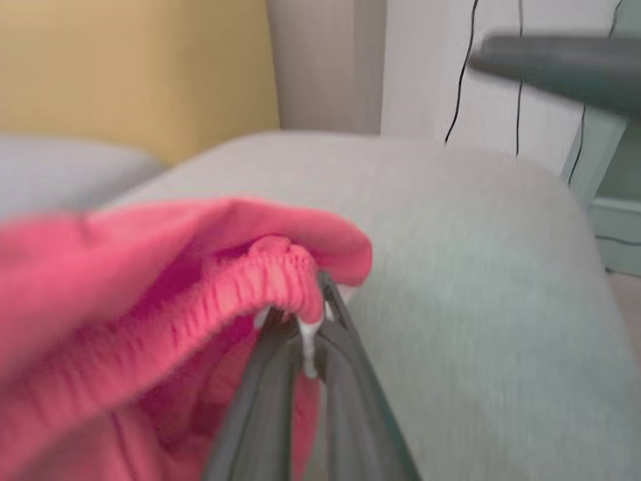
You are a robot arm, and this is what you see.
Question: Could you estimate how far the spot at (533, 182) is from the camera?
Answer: 35.9 cm

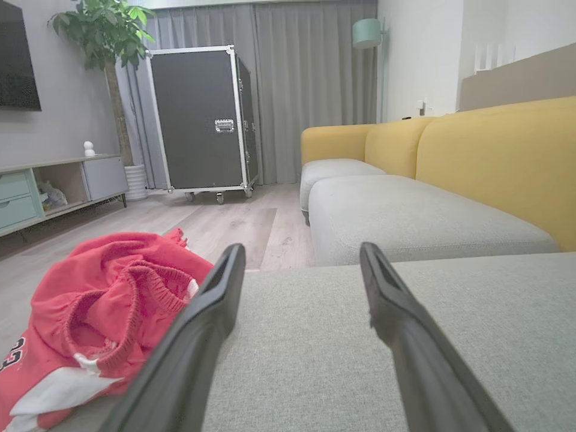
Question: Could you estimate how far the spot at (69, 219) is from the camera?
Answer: 255.1 cm

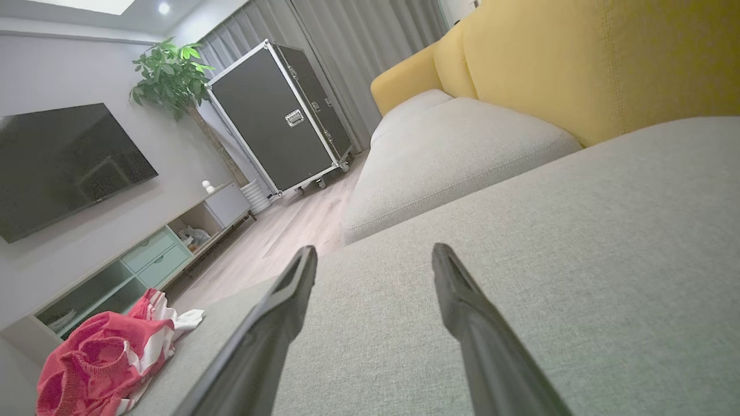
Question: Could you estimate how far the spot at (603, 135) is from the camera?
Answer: 52.8 cm

